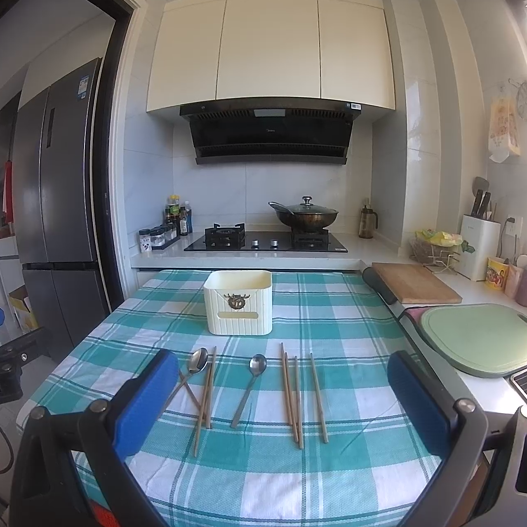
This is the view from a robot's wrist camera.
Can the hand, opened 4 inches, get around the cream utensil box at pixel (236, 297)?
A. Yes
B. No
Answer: B
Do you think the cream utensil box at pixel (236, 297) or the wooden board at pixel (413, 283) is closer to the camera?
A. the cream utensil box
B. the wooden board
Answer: A
